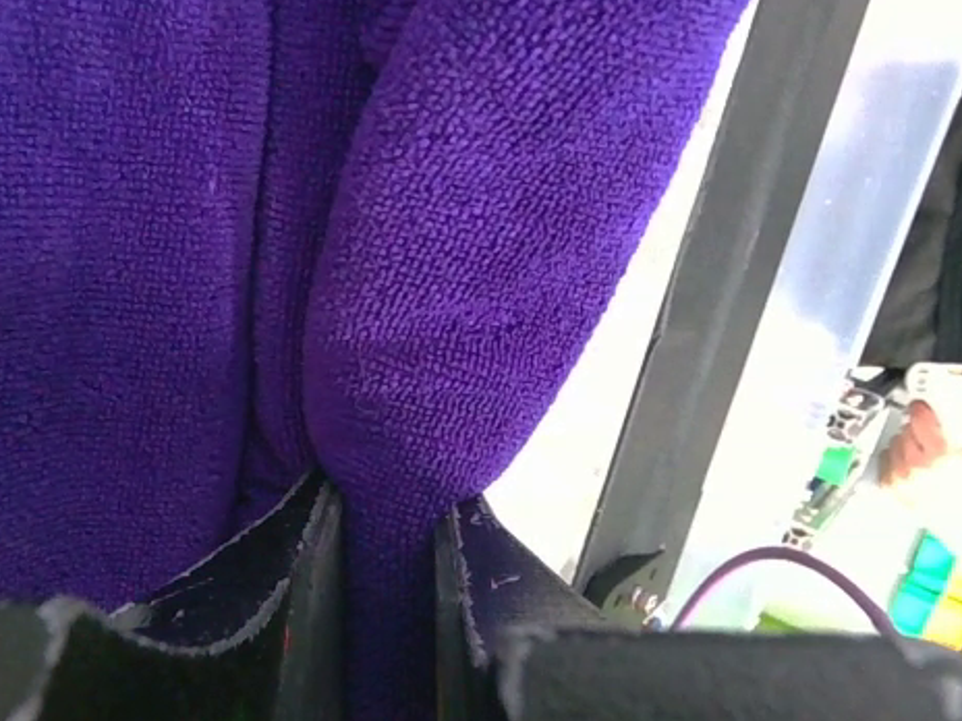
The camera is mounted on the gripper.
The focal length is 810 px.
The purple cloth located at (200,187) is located 64 millimeters from the end effector's fingertips.
